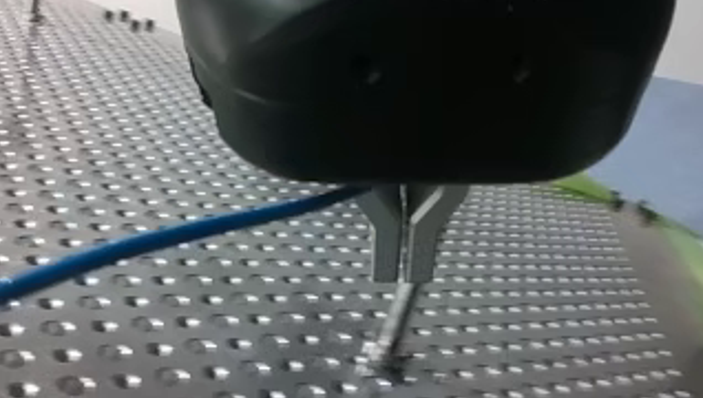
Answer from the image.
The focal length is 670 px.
From where the camera sits, does pixel (622, 394) lie nearer than pixel (36, 74)? (Y/N) Y
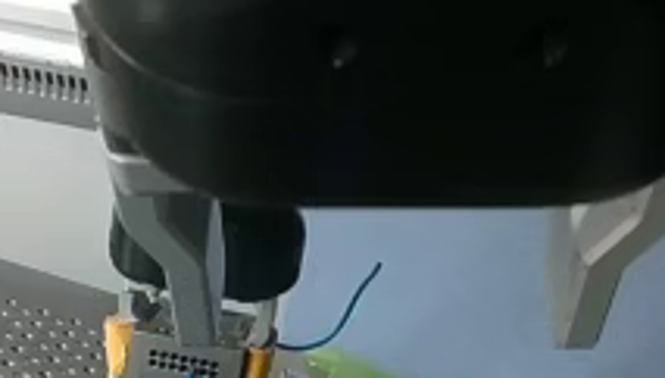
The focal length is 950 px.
From where the camera sits, does pixel (64, 39) lie nearer than pixel (538, 351)? (Y/N) Y
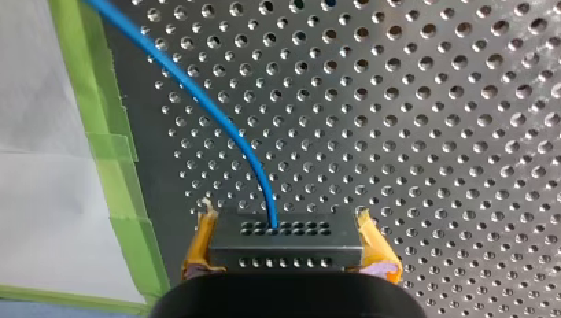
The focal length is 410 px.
From where the camera sits, does pixel (383, 255) lie nearer than pixel (361, 125)? (Y/N) Y
